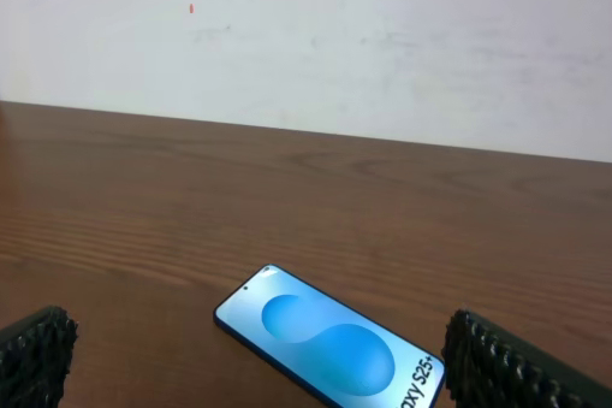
How far from the tips of my gripper is the phone? (Unit: centimetres) Number only.
=> 19.7
